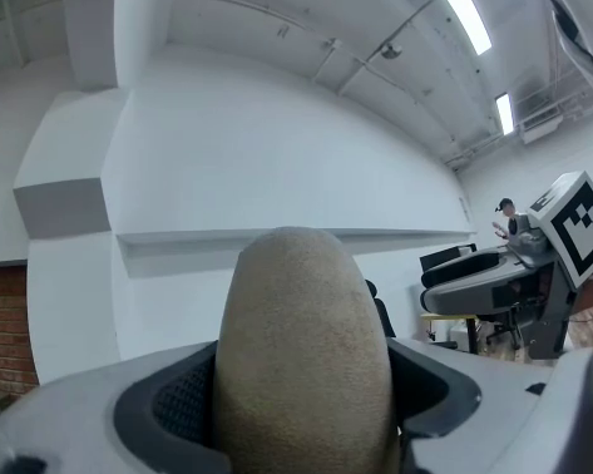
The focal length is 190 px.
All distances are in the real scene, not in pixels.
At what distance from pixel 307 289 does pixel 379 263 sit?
1588 mm

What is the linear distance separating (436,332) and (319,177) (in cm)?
192.6

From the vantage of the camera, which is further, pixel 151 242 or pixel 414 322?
pixel 414 322

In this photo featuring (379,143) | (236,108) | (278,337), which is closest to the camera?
(278,337)

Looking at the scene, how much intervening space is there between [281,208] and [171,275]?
0.633 m

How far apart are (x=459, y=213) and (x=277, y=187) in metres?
3.615

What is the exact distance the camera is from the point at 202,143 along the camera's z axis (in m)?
0.900

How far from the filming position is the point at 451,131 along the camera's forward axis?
271.8 cm

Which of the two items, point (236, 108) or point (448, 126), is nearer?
point (236, 108)

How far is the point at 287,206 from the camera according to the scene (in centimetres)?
101.8

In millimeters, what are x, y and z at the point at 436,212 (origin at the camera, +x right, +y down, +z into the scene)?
(1861, -349, 2166)

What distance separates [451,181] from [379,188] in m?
3.271

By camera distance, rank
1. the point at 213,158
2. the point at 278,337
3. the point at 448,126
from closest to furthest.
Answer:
the point at 278,337, the point at 213,158, the point at 448,126

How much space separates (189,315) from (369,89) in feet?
9.341

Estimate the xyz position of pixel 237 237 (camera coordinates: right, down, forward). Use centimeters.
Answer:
(-30.3, 0.2, 95.5)

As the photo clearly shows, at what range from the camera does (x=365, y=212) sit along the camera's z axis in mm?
1341

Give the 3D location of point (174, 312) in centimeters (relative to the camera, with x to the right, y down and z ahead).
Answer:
(-55.2, 33.5, 74.0)

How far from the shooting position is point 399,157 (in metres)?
2.097

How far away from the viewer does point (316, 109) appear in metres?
1.546

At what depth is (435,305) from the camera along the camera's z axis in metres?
0.140

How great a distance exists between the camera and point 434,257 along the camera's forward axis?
1.360m

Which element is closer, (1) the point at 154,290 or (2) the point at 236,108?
(1) the point at 154,290

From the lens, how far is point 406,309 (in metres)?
1.484
